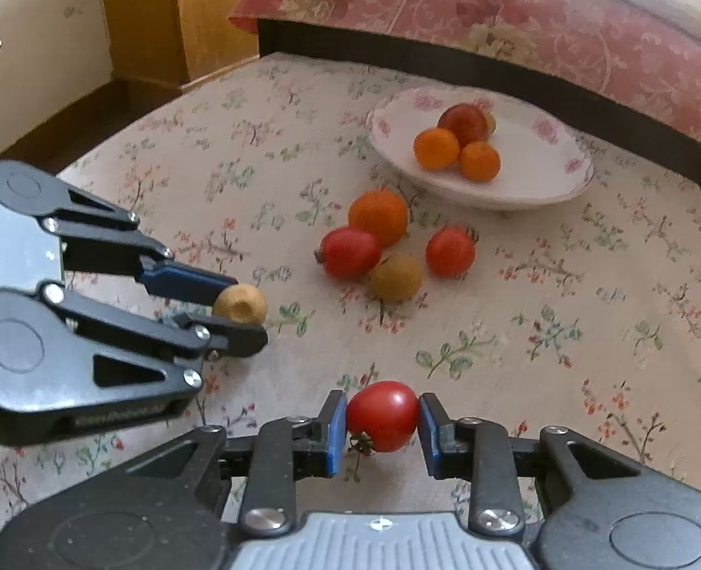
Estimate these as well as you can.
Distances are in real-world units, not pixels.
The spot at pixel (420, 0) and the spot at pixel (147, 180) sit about 34.8 cm from each other.
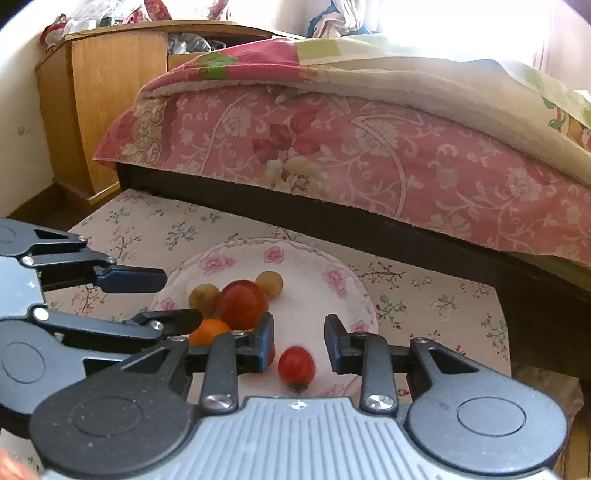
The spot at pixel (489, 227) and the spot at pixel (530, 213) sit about 5.3 cm from each other.
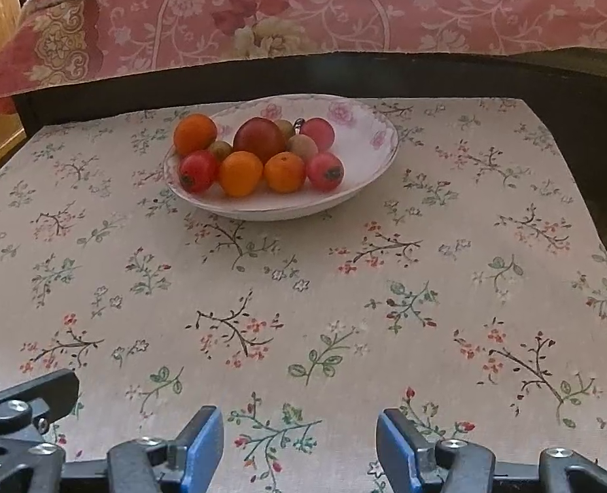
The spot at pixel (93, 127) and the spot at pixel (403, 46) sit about 35.6 cm from each other.
